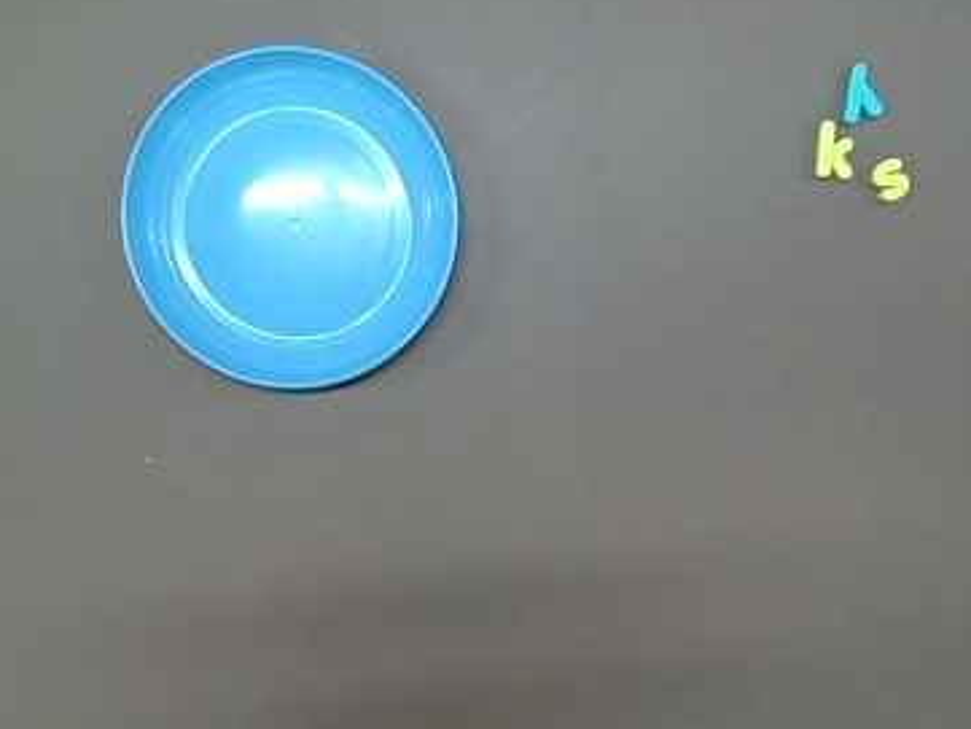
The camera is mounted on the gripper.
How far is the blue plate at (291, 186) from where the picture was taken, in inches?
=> 24.6
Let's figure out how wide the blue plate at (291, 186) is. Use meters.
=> 0.195
